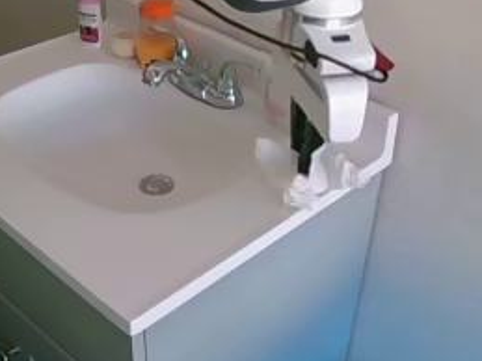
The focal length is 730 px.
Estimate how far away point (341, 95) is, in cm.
76.2
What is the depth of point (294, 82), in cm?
86.6
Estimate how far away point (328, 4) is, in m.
0.76
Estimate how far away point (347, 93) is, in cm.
76.3
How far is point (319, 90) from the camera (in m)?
0.80
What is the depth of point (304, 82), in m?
0.84
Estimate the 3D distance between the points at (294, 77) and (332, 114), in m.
0.11
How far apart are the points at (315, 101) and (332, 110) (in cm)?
4.6
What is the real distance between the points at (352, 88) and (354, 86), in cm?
0.3
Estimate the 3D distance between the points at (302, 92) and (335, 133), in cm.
8.8
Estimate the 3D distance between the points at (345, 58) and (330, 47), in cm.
2.0
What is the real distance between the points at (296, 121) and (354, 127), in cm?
12.8
